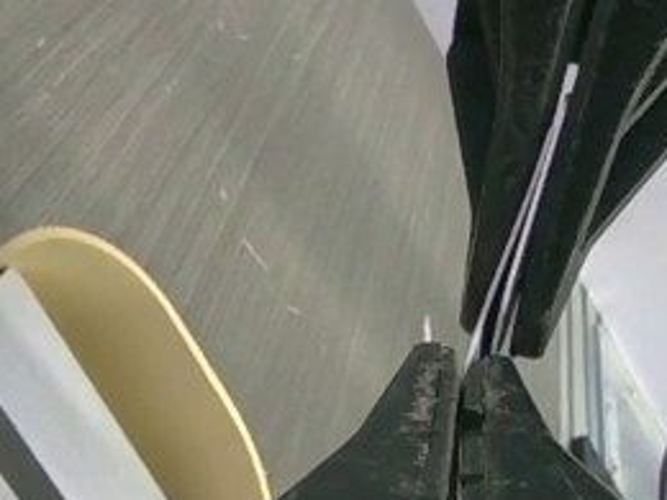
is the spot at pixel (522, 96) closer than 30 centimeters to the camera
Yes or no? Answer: Yes.
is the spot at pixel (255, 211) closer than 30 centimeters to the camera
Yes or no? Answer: No.
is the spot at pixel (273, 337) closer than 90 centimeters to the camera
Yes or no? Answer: Yes.
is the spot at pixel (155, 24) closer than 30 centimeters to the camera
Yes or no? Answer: No.
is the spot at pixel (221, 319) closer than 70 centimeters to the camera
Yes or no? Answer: Yes.
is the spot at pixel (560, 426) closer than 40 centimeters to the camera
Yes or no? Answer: No.
